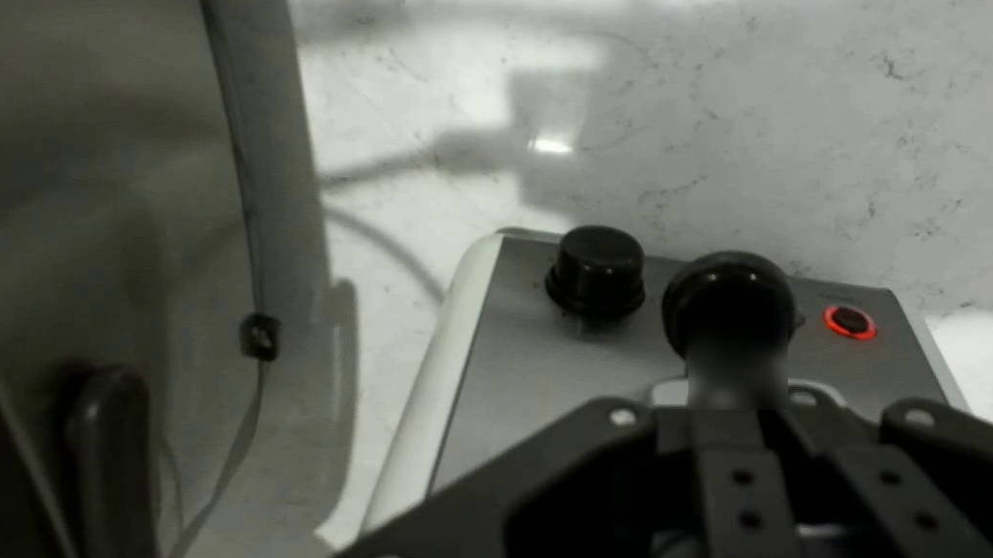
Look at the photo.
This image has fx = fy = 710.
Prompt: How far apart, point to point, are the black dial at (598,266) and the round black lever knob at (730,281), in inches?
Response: 1.7 in.

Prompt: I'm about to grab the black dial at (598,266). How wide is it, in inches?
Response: 1.1 in.

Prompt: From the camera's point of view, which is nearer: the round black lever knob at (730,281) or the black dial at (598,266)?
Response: The round black lever knob.

